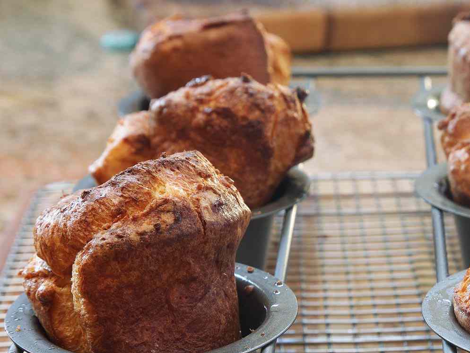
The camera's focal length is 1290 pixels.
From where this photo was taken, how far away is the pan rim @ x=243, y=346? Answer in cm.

The depth is 40.6 cm.

